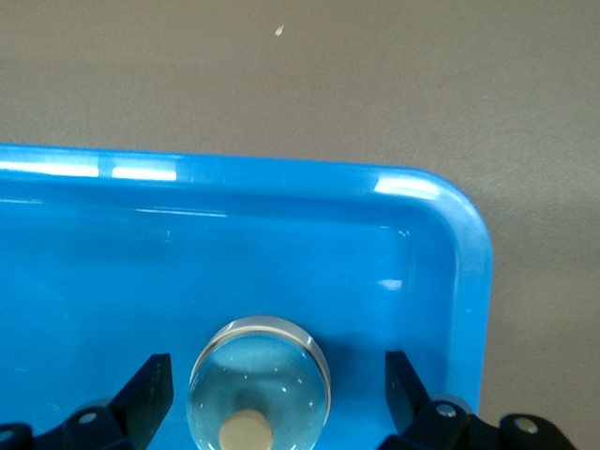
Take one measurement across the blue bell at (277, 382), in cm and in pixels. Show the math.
Real span: about 6.0 cm
Endpoints: (189, 382), (330, 382)
Apparent span = 330 - 189 = 141 px
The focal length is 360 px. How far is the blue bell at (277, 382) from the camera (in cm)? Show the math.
Distance from the camera = focal length * real span / apparent span = 360 * 6.0 / 141 = 15.3 cm
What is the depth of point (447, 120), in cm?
16.4
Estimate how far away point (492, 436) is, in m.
0.099
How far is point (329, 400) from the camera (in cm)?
16.0
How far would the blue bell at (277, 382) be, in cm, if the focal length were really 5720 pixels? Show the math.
Distance from the camera = focal length * real span / apparent span = 5720 * 6.0 / 141 = 243.4 cm
